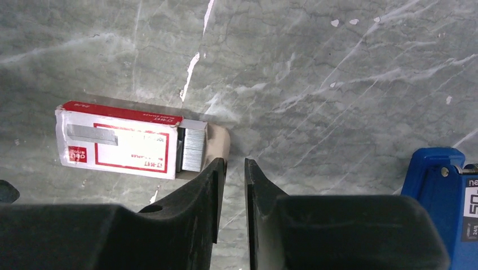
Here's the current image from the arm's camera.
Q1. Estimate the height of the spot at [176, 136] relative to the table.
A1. Its height is 0.017m.

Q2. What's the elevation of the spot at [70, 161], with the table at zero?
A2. Its height is 0.016m.

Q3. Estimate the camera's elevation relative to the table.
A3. It's 0.150m up.

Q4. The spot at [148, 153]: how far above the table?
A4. It's 0.016m up.

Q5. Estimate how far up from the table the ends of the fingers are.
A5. I'd estimate 0.018m.

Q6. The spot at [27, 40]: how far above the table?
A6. It's 0.000m up.

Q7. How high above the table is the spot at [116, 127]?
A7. Its height is 0.016m.

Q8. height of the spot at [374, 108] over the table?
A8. Its height is 0.000m.

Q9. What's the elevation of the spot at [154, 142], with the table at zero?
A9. Its height is 0.016m.

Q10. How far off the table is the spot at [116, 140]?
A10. It's 0.016m up.

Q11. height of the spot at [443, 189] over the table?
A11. Its height is 0.025m.

